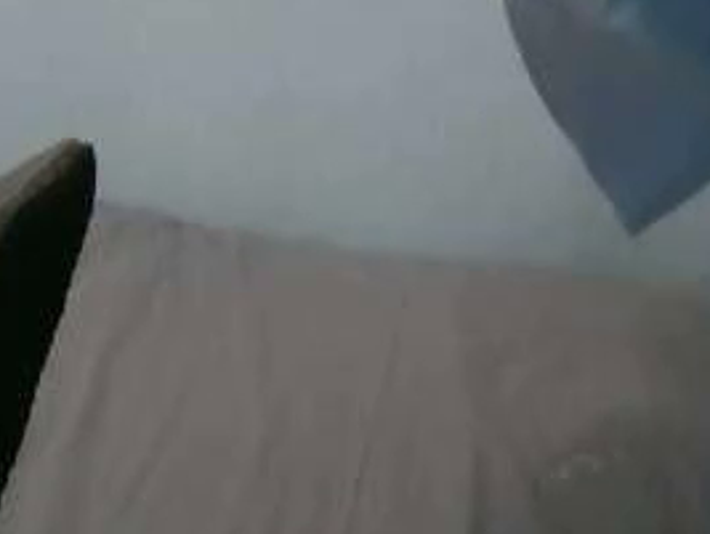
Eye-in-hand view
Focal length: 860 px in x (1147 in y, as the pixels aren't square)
[INFO] pixel (437, 46) distance from lens (cm): 80.3
[INFO] pixel (461, 328) depth value (cm): 68.3
[INFO] front-most of pixel (38, 104), pixel (503, 511): pixel (503, 511)
[INFO] pixel (38, 104) / pixel (503, 511) distance (cm): 62.0
[INFO] far object pixel (243, 439) vs pixel (538, 330): pixel (538, 330)
[INFO] dist pixel (437, 46) to pixel (538, 330) (cm): 23.4
[INFO] pixel (309, 341) z distance from camera (cm): 66.9
